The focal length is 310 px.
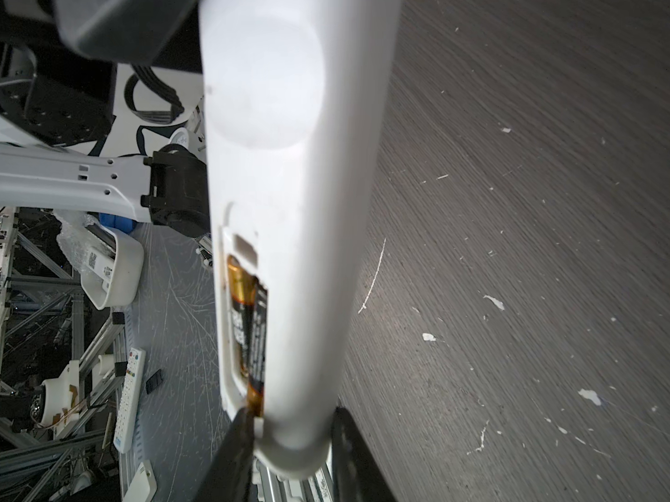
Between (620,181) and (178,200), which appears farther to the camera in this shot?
(178,200)

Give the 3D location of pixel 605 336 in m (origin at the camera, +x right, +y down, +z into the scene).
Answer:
(0.175, 0.052, 0.228)

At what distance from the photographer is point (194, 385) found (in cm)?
47.6

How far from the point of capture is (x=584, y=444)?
226mm

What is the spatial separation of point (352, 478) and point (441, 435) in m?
0.24

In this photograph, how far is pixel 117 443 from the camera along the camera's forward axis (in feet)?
1.83

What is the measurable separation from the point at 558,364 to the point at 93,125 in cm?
37.1

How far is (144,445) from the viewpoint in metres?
0.54

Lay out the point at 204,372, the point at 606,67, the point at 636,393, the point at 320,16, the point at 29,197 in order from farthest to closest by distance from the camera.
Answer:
the point at 204,372
the point at 29,197
the point at 606,67
the point at 636,393
the point at 320,16

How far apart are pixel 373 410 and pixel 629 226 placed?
0.783 feet

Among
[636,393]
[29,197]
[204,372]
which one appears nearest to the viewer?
[636,393]

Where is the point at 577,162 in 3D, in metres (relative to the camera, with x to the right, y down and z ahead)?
(0.174, -0.061, 0.250)

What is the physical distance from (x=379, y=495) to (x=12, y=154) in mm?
411

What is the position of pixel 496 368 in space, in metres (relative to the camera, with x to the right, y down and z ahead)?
(0.123, 0.086, 0.259)

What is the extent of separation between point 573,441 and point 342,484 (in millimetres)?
231

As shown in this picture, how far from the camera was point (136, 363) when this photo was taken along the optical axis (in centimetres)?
57.4

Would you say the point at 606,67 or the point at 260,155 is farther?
the point at 606,67

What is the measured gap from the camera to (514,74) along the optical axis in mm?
281

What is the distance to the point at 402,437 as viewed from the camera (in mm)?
290

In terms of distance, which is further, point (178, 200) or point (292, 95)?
point (178, 200)

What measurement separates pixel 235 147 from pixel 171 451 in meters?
0.60

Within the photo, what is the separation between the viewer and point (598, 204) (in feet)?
0.79

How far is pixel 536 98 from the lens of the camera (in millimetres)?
269
